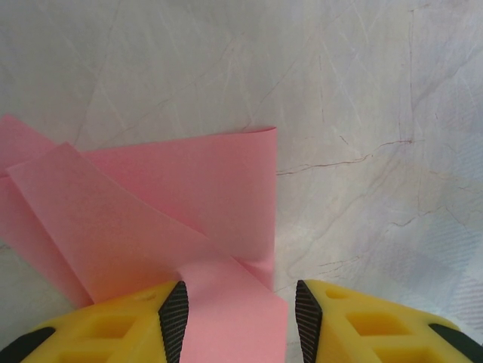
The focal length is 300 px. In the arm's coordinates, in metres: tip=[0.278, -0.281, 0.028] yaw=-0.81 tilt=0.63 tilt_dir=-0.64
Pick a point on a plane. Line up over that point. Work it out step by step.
Plane: pixel (189, 219)
Spot straight below the gripper: (222, 278)
Error right in the image ≈ -0.010 m
Error up in the image ≈ 0.025 m
Image right, in the arm's axes = (cos(yaw), sin(yaw)) = (cos(-0.81), sin(-0.81)) = (0.689, -0.724)
Image up, in the arm's axes = (-sin(yaw), cos(yaw)) = (0.724, 0.689)
Move = error right · image right + error up · image up = -0.010 · (0.689, -0.724) + 0.025 · (0.724, 0.689) = (0.011, 0.024) m
Target = tip + move = (0.278, -0.281) + (0.011, 0.024) = (0.289, -0.257) m
Length of the move = √(0.011² + 0.024²) = 0.026 m
Lined up before moving (within 0.02 m)? 0.026 ≥ 0.02, so no
